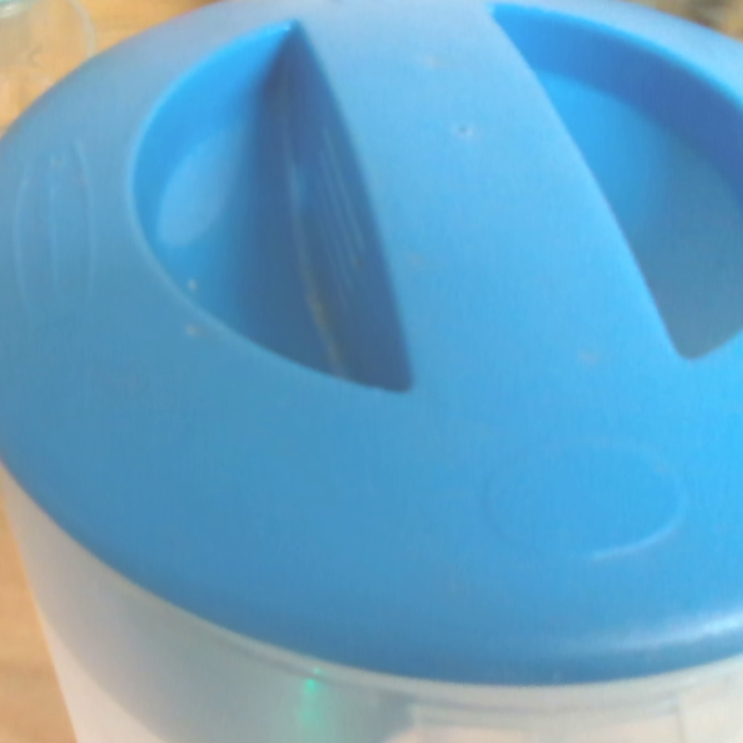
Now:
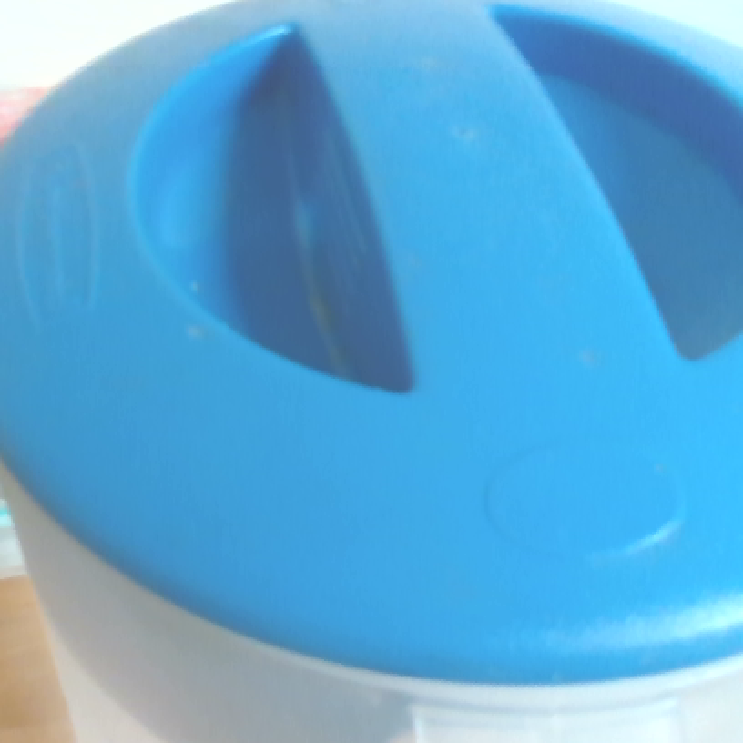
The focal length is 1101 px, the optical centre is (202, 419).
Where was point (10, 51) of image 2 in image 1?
out of view
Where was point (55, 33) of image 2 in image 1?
out of view
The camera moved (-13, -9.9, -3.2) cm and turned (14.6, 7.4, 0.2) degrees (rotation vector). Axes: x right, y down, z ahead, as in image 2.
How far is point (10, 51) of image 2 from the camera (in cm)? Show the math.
Match in image 1: out of view, so can't triangulate
Estimated depth ≈ 68.9 cm
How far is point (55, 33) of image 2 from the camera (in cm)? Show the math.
Match in image 1: out of view, so can't triangulate
Estimated depth ≈ 68.8 cm
